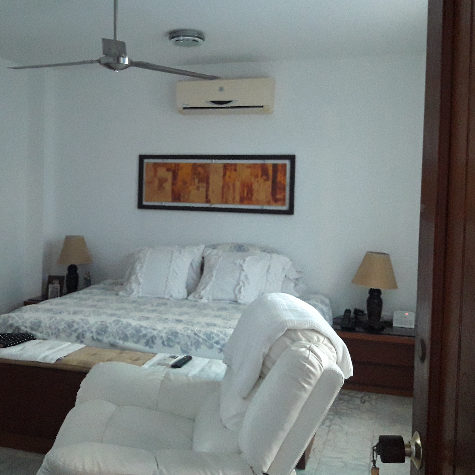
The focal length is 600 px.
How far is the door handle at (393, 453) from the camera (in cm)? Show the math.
Edge pixels: (372, 454), (422, 454)
True span ≈ 9.0 cm
Apparent span = 422 - 372 = 50 px
Depth = focal length × true span / apparent span = 600 × 9.0 / 50 = 108.0 cm
